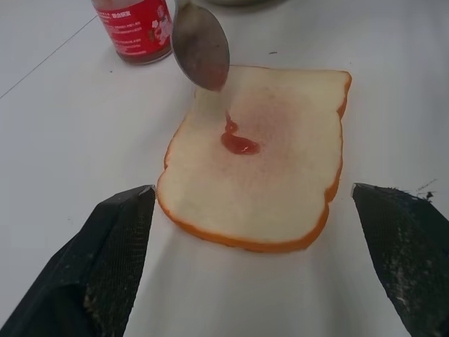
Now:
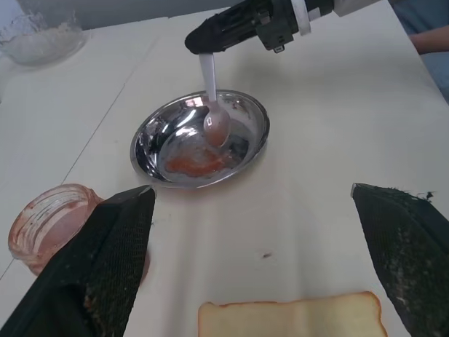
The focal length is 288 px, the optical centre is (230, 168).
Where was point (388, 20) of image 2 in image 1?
out of view
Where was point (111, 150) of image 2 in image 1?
out of view
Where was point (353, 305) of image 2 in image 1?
[331, 76]
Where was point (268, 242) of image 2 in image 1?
[278, 46]
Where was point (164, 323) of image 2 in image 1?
[177, 79]
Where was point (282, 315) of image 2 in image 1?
[271, 75]
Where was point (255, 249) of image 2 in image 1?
[265, 48]
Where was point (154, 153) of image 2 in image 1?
out of view
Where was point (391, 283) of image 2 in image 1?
on the gripper
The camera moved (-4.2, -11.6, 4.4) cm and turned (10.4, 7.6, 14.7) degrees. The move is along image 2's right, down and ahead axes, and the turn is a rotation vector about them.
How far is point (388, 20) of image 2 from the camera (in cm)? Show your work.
Same point in image 1: out of view, so can't triangulate
Depth by eye: about 40.8 cm
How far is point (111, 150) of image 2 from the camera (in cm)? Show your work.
Same point in image 1: out of view, so can't triangulate
Depth by eye: about 32.7 cm
